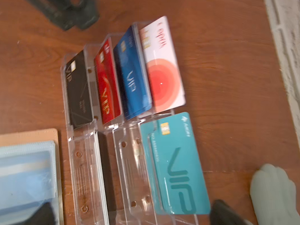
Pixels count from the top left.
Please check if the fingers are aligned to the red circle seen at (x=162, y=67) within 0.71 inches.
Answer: no
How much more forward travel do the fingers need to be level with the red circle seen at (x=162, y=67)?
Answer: approximately 134 millimeters
